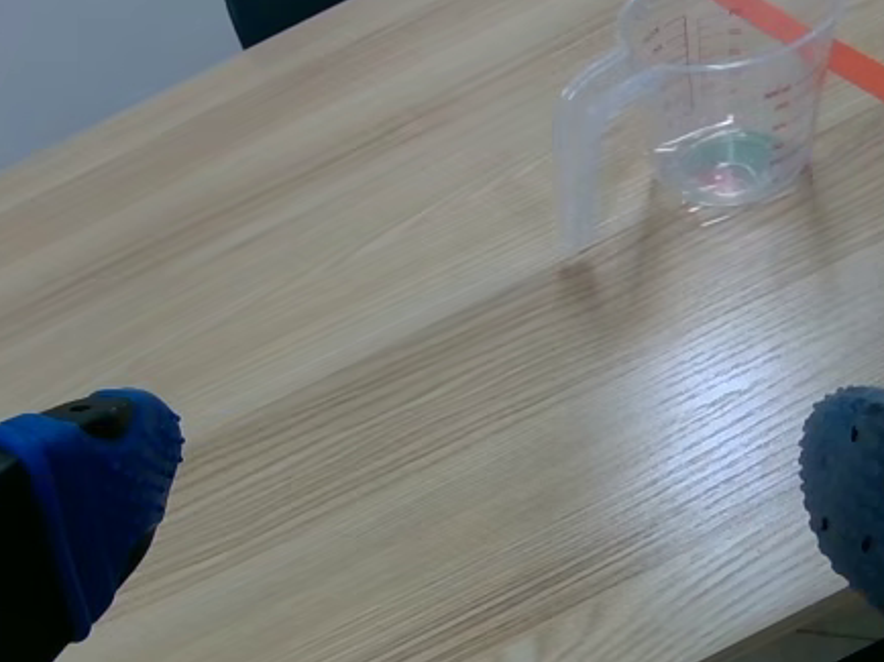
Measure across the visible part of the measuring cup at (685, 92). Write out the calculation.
True size ≈ 11.6 cm
Edges: (554, 131), (830, 51)
Apparent size = √((830 - 554)² + (131 - 51)²) = 287 px
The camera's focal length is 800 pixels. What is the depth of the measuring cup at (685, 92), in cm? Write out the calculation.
Distance = focal length × true size / apparent size = 800 × 11.6 / 287 = 32.3 cm
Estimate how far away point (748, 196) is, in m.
0.38
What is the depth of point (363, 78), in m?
0.57
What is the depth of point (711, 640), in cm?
27.0
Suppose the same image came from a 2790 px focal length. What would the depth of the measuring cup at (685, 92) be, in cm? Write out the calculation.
Distance = focal length × true size / apparent size = 2790 × 11.6 / 287 = 112.8 cm
